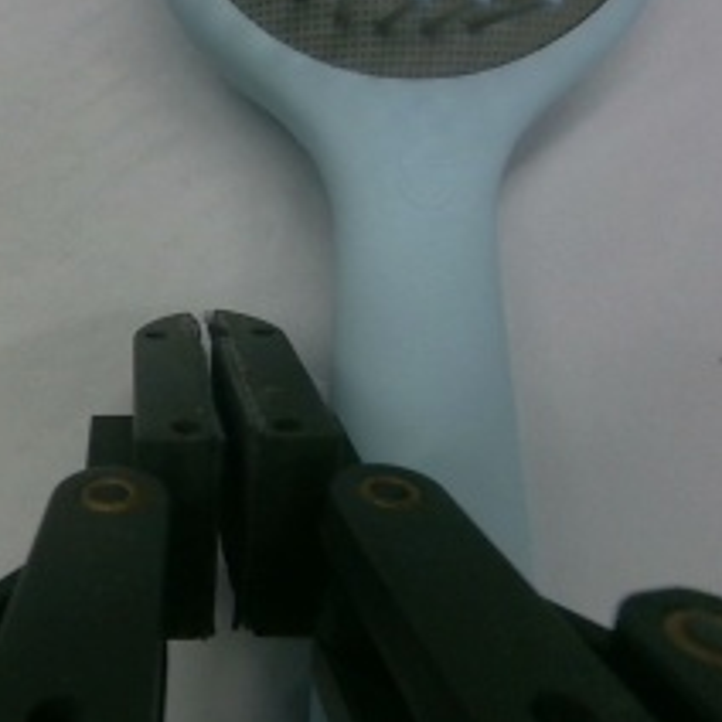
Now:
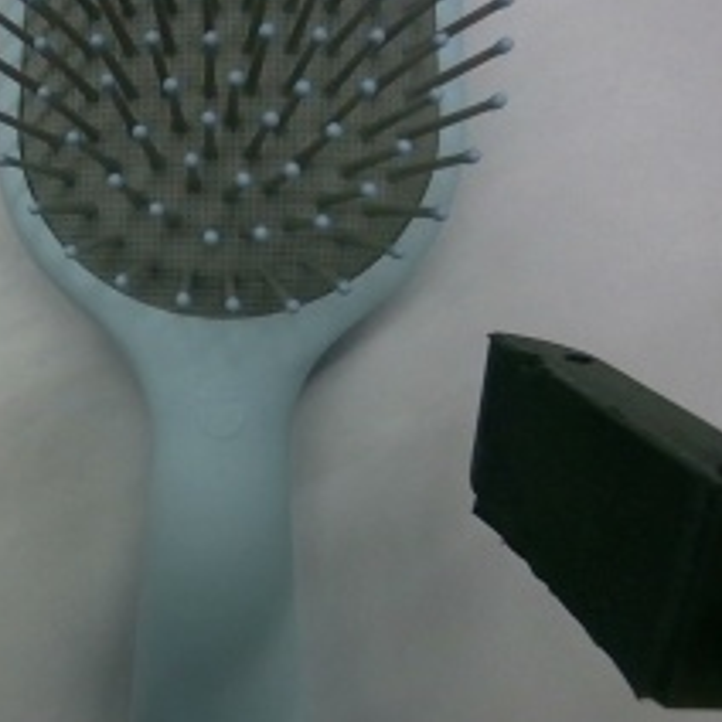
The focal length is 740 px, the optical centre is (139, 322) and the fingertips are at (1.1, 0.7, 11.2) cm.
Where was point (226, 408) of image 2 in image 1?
[435, 177]
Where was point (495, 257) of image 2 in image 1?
[698, 46]
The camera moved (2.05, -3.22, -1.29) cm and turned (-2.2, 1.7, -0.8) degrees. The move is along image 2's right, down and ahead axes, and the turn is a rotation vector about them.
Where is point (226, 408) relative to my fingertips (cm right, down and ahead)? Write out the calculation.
Same point in image 1: (435, 177)
Lens distortion: small
Without the rotation = (435, 177) rotated by (2.2, -1.7, 0.8) degrees = (414, 153)
Disparity in y = 153 - 408 = -255 px
Pixels from centre = 153 - 322 = -169 px
Depth = (focal length * move down - pixels from centre * move ahead) / disparity = (740 * (-3.22) - (-169) * (-1.29)) / (-255) = (-2382.8 - 218.01) / (-255) = -2600.81 / (-255) = 10.2 cm
Right of the camera = (x - centre x) * depth / focal length = (226 - 139) * 10.2 / 740 = 1.2 cm
Down from the camera = (y - centre y) * depth / focal length = (408 - 322) * 10.2 / 740 = 1.2 cm
From the fingertips = (right, down, depth) - fingertips = (1.2, 1.2, 10.2) - (1.1, 0.7, 11.2) = (0.1, 0.5, -1.0) cm
Between the fingers? yes
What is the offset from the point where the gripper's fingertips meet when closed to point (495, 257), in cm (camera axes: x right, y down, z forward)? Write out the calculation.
Same point in image 1: (698, 46)
Lens distortion: small
Without the rotation = (698, 46) rotated by (2.2, -1.7, 0.8) degrees = (676, 27)
Disparity in y = 27 - 257 = -230 px
Pixels from centre = 27 - 322 = -295 px
Depth = (focal length * move down - pixels from centre * move ahead) / disparity = (740 * (-3.22) - (-295) * (-1.29)) / (-230) = (-2382.8 - 380.55) / (-230) = -2763.35 / (-230) = 12.0 cm
Right of the camera = (x - centre x) * depth / focal length = (495 - 139) * 12.0 / 740 = 5.8 cm
Down from the camera = (y - centre y) * depth / focal length = (257 - 322) * 12.0 / 740 = -1.1 cm
From the fingertips = (right, down, depth) - fingertips = (5.8, -1.1, 12.0) - (1.1, 0.7, 11.2) = (4.7, -1.8, 0.8) cm
Between the fingers? maybe
